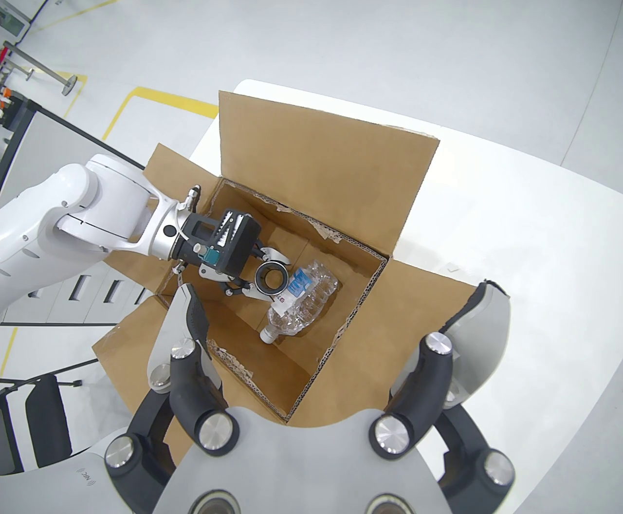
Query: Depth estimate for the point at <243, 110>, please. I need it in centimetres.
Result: I'd say 30.6 centimetres.
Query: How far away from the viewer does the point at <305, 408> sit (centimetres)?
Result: Estimated at 26.2 centimetres.
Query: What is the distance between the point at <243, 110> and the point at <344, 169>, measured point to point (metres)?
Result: About 0.172 metres.
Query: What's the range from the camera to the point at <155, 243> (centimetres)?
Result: Maybe 29.0 centimetres.
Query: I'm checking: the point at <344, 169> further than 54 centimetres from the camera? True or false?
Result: false
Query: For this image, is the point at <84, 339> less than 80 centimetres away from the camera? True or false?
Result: false
